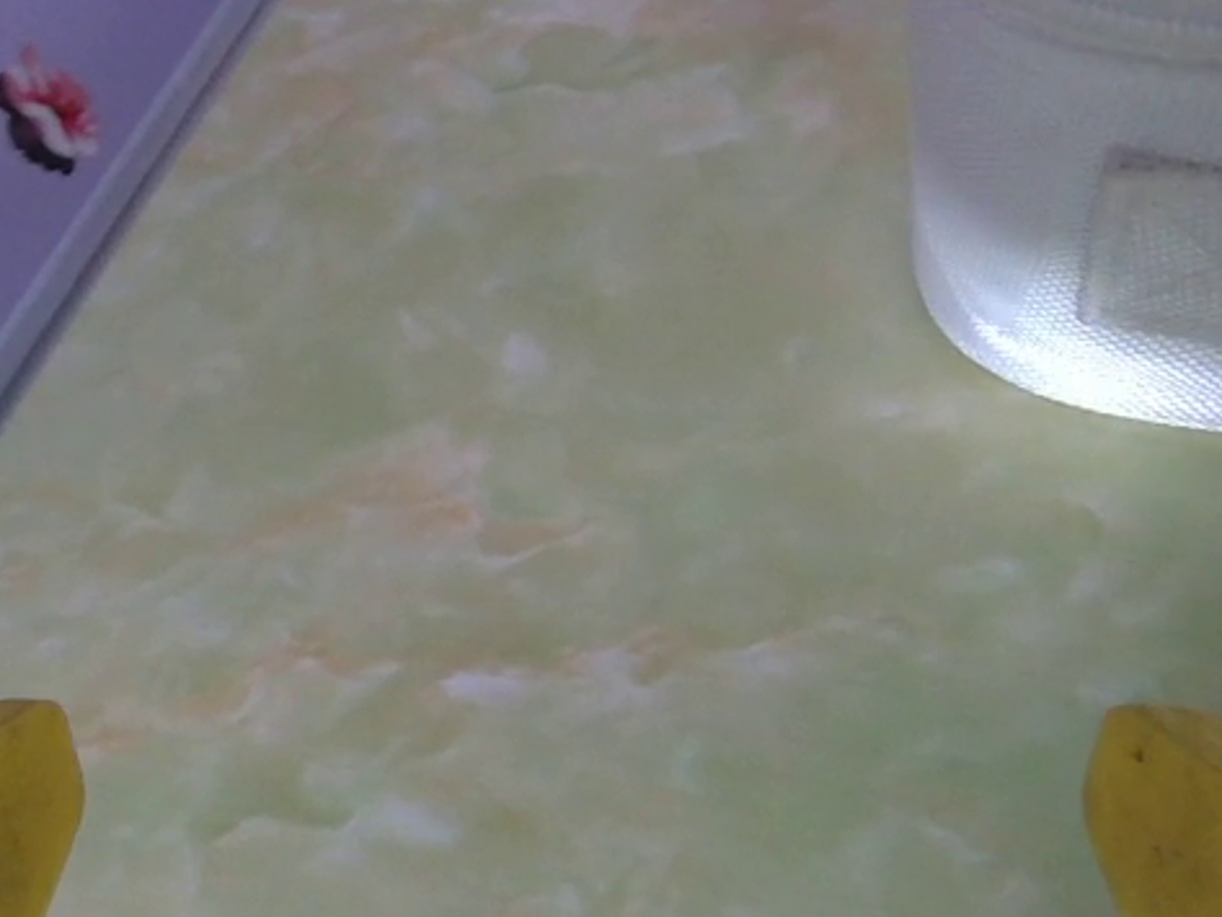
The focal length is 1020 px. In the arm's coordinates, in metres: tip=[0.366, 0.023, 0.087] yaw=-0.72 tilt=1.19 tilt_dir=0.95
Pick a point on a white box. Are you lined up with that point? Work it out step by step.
White box: pixel (1163, 94)
Going straight down, the gripper lands at: (703, 867)
Error right in the image ~ 0.070 m
Error up in the image ~ 0.063 m
Image right, in the arm's axes = (cos(yaw), sin(yaw)) = (cos(-0.72), sin(-0.72)) = (0.752, -0.659)
Image up, in the arm's axes = (-sin(yaw), cos(yaw)) = (0.659, 0.752)
Move = error right * image right + error up * image up = 0.070 * (0.752, -0.659) + 0.063 * (0.659, 0.752) = (0.094, 0.001) m
New position = tip + move = (0.366, 0.023) + (0.094, 0.001) = (0.460, 0.024) m
Distance to move = sqrt(0.094**2 + 0.001**2) = 0.094 m
Lined up (within 0.02 m)? 0.094 >= 0.02, so no
